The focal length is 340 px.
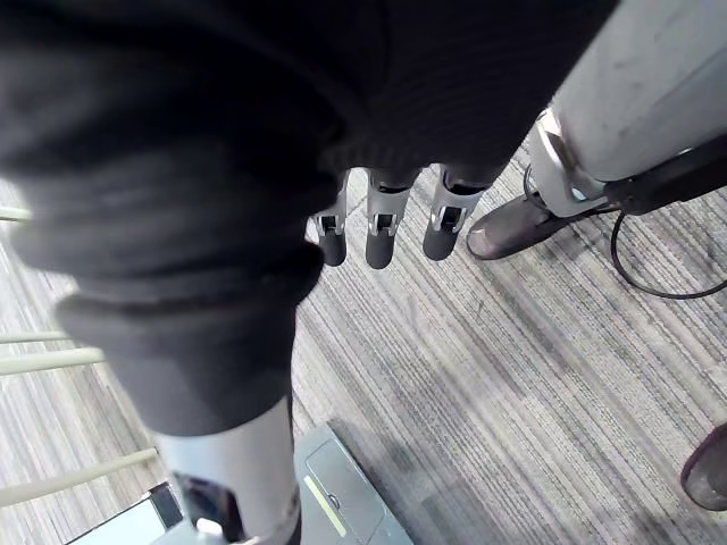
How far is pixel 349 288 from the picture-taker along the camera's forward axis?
1.897 ft

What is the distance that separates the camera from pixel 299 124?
0.151ft

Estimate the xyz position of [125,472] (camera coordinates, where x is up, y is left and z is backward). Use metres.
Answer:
(-0.479, 0.584, -0.875)

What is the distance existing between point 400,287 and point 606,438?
33.5 cm

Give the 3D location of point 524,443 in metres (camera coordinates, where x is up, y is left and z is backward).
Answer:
(-0.221, -0.240, -0.482)

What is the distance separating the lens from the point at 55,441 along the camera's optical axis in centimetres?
101.4

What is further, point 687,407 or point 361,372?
point 361,372

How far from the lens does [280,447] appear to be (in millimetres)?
65

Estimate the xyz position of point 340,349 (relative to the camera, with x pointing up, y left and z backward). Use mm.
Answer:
(-109, 23, -591)

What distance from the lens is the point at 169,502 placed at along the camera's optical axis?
2.667ft

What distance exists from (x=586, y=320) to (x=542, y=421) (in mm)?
150

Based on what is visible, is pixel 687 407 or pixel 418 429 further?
pixel 418 429

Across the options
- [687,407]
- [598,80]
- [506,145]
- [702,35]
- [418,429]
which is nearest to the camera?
[506,145]

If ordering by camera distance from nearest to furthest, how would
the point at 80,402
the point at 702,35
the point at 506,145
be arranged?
the point at 506,145
the point at 702,35
the point at 80,402

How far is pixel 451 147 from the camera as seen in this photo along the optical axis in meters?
0.07

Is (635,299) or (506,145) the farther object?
(635,299)

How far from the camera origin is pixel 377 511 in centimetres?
52.5

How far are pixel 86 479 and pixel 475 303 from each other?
847mm

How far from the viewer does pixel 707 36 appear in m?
0.10

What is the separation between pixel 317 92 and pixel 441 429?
558mm

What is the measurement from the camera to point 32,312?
0.99 meters

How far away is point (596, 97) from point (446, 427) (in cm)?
47.8

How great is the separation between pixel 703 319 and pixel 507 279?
21.9 centimetres
